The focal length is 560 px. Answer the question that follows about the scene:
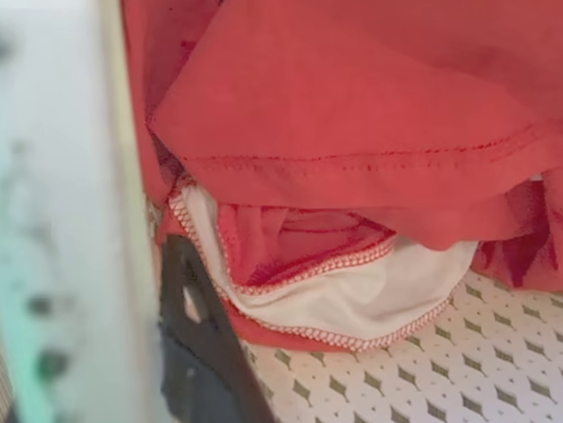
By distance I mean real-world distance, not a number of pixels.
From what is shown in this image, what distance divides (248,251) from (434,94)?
68 mm

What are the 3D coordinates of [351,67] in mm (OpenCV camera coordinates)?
(17, -37, 145)

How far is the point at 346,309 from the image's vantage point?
0.186m

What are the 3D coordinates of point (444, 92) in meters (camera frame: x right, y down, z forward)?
(0.041, -0.031, 0.154)

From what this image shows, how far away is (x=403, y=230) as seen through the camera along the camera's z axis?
0.588 ft

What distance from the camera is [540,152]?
0.170 metres

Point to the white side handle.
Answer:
(34, 75)

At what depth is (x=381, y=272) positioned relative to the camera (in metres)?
0.188

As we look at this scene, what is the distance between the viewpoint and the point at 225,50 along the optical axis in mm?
136

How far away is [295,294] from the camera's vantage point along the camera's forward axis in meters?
0.179

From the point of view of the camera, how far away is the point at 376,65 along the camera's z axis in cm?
14.6

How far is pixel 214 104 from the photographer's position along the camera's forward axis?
145mm
